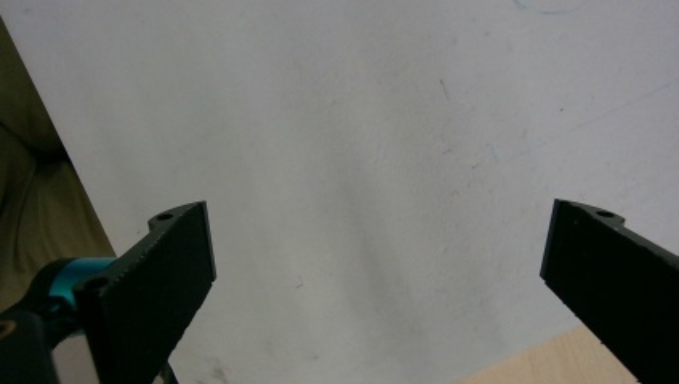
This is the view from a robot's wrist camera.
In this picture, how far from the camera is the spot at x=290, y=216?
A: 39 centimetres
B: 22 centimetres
B
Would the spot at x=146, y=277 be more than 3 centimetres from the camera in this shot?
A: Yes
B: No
A
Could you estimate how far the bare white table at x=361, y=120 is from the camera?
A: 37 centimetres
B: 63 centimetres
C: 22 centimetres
C
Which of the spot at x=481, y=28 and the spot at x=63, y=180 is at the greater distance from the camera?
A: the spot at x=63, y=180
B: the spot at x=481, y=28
A
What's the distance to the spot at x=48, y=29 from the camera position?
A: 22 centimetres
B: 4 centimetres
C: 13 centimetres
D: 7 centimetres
A
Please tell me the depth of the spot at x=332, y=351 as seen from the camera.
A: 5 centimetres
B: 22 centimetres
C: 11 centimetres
B
